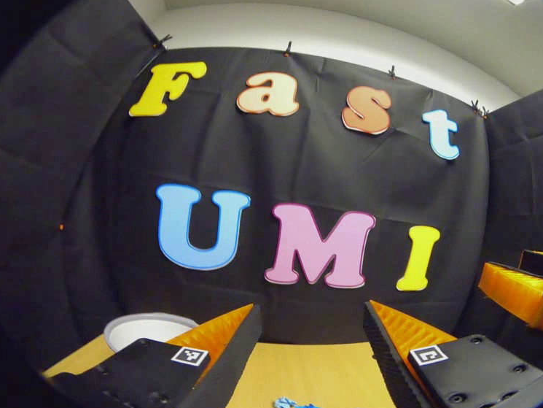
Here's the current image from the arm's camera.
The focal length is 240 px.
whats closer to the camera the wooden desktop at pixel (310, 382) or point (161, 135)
wooden desktop at pixel (310, 382)
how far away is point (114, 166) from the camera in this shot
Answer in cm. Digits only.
63.7
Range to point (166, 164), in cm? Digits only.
63.9
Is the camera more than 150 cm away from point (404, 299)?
no
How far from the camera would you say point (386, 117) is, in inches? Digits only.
25.6
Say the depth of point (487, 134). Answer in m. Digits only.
0.659
